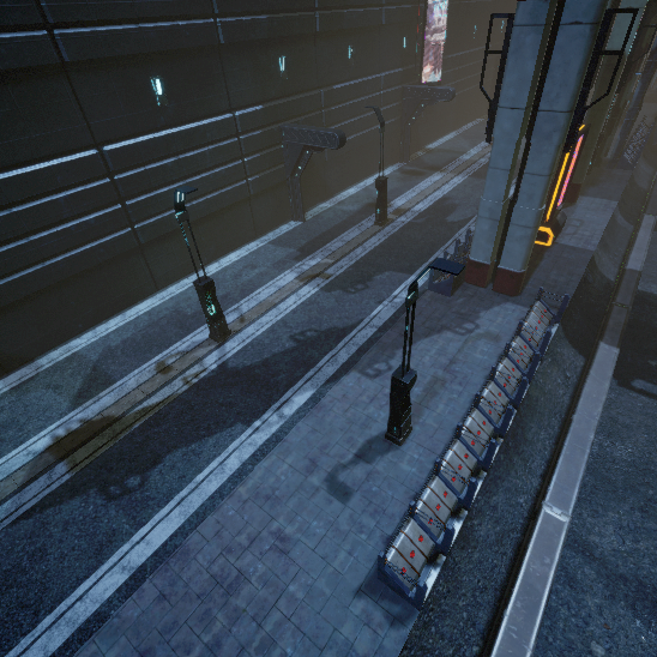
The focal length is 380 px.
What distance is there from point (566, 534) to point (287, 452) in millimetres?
7027

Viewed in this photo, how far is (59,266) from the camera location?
13631 mm

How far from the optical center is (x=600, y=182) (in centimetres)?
2368

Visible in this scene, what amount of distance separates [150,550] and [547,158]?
50.5ft

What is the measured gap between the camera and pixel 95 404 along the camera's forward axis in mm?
12358

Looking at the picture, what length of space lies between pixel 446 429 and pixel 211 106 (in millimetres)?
15541

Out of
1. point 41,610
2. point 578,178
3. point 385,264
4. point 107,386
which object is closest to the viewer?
point 41,610

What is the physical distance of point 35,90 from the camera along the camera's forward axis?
38.3ft

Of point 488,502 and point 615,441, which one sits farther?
point 615,441

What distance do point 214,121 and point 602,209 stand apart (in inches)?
809

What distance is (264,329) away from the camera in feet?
48.2

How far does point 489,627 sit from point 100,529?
29.9ft

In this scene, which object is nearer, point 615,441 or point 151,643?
point 151,643

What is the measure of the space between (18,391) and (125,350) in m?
3.35

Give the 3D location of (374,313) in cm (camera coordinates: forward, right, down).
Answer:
(1498, 183, -59)

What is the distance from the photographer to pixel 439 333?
543 inches

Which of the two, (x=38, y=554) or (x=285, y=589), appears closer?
(x=285, y=589)

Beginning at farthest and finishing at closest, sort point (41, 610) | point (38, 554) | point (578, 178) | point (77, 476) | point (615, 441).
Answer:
point (578, 178), point (615, 441), point (77, 476), point (38, 554), point (41, 610)

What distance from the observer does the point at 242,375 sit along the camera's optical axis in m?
12.9

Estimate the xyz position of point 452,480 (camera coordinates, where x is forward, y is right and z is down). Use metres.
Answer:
(8.99, 2.96, 3.60)

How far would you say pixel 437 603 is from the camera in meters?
7.92

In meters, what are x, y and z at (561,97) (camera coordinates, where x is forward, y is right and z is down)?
(10.84, 6.71, -6.62)

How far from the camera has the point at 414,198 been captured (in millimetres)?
23499
